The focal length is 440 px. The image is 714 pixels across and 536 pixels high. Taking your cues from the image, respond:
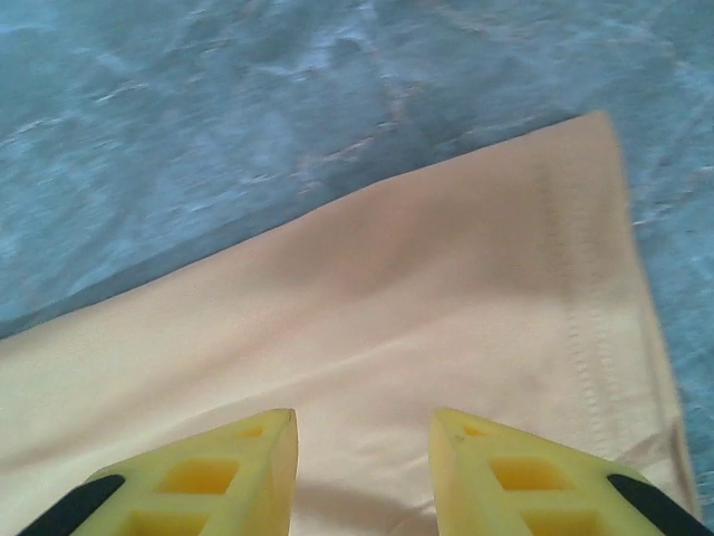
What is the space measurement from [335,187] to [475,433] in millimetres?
76

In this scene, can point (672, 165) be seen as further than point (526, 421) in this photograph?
No

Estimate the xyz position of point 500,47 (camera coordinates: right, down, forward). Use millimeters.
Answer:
(35, -55, 110)

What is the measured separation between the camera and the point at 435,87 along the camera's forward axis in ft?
0.38

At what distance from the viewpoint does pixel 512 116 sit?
0.11m

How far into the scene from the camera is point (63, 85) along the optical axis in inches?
5.03

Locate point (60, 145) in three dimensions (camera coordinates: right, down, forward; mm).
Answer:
(-93, -36, 133)

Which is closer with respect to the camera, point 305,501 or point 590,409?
point 590,409

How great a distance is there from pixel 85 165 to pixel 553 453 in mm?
146

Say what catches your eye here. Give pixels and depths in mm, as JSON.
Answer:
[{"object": "stitched hem", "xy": [575, 337], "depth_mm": 128}]

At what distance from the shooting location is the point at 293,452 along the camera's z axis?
0.291ft

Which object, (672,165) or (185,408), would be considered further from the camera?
(185,408)

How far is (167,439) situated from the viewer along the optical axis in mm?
157

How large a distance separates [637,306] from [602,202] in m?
0.03

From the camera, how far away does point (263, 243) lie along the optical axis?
13.3cm

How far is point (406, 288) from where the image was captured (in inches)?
5.14

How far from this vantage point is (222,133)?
125 millimetres
